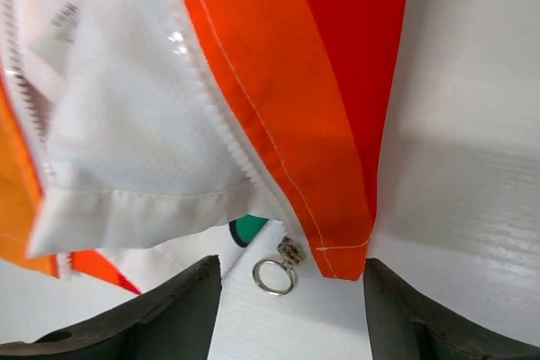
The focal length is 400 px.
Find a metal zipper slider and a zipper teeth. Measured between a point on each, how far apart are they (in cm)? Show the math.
Metal zipper slider: at (291, 256), depth ≈ 17.9 cm
Zipper teeth: at (16, 85), depth ≈ 16.8 cm
Offset across the image ≈ 13.8 cm
Depth offset = 17.9 − 16.8 = 1.1 cm
Distance = √(offset across the image² + depth offset²) = √(13.8² + 1.1²) = 13.8 cm
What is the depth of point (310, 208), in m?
0.132
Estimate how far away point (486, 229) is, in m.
0.151
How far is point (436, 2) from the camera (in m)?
0.125
